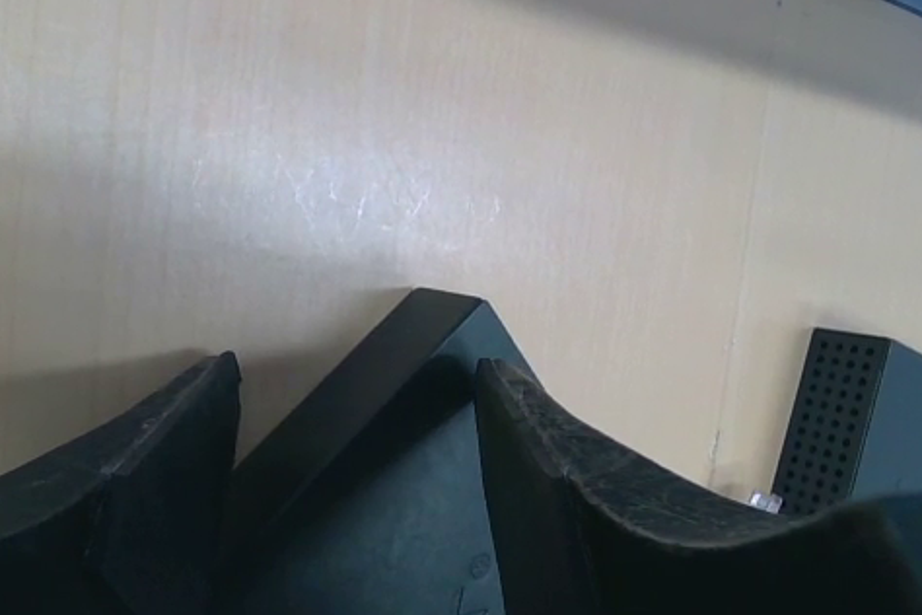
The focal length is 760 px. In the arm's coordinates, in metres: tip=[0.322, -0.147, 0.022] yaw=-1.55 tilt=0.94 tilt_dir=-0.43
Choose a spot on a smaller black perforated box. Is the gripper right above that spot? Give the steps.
Smaller black perforated box: pixel (889, 421)
Where the gripper would land: (356, 374)
Offset right in the image ≈ 0.188 m
Offset up in the image ≈ -0.033 m
Image right, in the arm's axes = (cos(yaw), sin(yaw)) = (cos(-1.55), sin(-1.55)) = (0.021, -1.000)
Image up, in the arm's axes = (-sin(yaw), cos(yaw)) = (1.000, 0.021)
Move = offset right * image right + offset up * image up = 0.188 * (0.021, -1.000) + (-0.033) * (1.000, 0.021) = (-0.029, -0.189) m
New position = tip + move = (0.322, -0.147) + (-0.029, -0.189) = (0.293, -0.336) m
Length of the move = sqrt((-0.029)^2 + (-0.189)^2) = 0.191 m
Lined up (within 0.02 m)? 0.191 >= 0.02, so no
